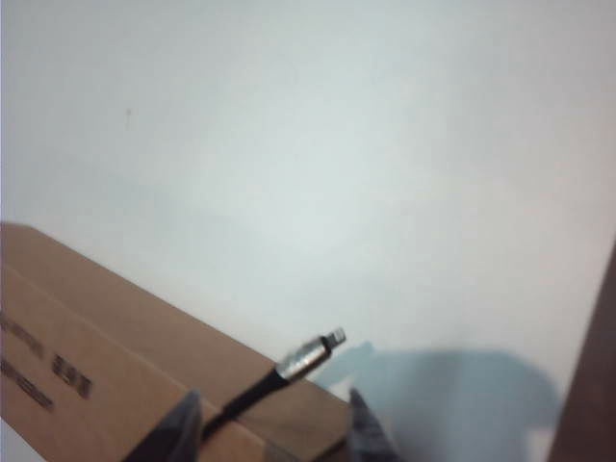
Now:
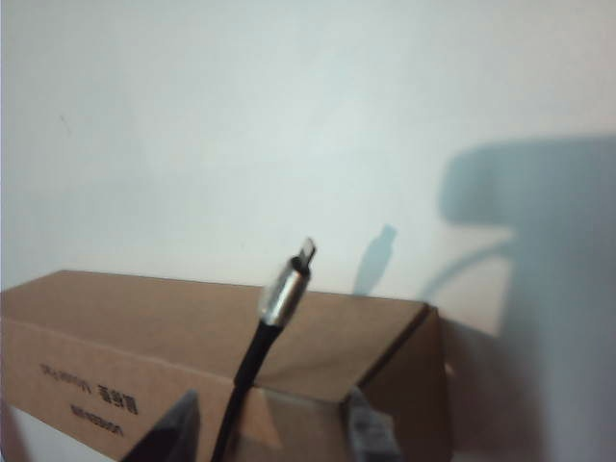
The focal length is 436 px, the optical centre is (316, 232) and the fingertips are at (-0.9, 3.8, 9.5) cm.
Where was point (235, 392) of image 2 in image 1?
[216, 417]
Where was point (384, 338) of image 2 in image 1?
[339, 430]
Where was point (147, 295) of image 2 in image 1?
[127, 295]
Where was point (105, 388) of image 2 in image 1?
[63, 361]
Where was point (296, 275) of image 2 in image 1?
[322, 350]
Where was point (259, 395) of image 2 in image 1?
[236, 429]
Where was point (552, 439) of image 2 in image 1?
out of view
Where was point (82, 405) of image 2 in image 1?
[18, 365]
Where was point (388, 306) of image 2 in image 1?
[342, 406]
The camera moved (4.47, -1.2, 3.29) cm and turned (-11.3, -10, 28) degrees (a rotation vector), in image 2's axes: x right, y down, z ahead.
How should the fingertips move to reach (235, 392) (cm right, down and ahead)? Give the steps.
Same point in image 1: (216, 417)
Lens distortion: small
Without the rotation = (216, 417) rotated by (11.3, 10, -28) degrees = (366, 329)
Shift in x = 366 - 235 = 131 px
Pixels from centre = 366 - 316 = 50 px
Depth = (focal length * move right - pixels from centre * move ahead) / shift = (436 * 4.47 - 50 * 3.29) / 131 = (1948.92 - 164.5) / 131 = 1784.42 / 131 = 13.6 cm
Right of the camera = (x - centre x) * depth / focal length = (235 - 316) * 13.6 / 436 = -2.5 cm
Down from the camera = (y - centre y) * depth / focal length = (392 - 232) * 13.6 / 436 = 5.0 cm
Offset = (right, down, depth) - fingertips = (-2.5, 5.0, 13.6) - (-0.9, 3.8, 9.5) = (-1.6, 1.2, 4.1) cm
Between the fingers? no
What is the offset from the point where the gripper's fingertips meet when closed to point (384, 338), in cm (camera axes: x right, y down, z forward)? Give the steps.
Same point in image 1: (339, 430)
Lens distortion: small
Without the rotation = (339, 430) rotated by (11.3, 10, -28) degrees = (479, 292)
Shift in x = 479 - 384 = 95 px
Pixels from centre = 479 - 316 = 163 px
Depth = (focal length * move right - pixels from centre * move ahead) / shift = (436 * 4.47 - 163 * 3.29) / 95 = (1948.92 - 536.27) / 95 = 1412.65 / 95 = 14.9 cm
Right of the camera = (x - centre x) * depth / focal length = (384 - 316) * 14.9 / 436 = 2.3 cm
Down from the camera = (y - centre y) * depth / focal length = (338 - 232) * 14.9 / 436 = 3.6 cm
Offset = (right, down, depth) - fingertips = (2.3, 3.6, 14.9) - (-0.9, 3.8, 9.5) = (3.2, -0.2, 5.4) cm
Between the fingers? no
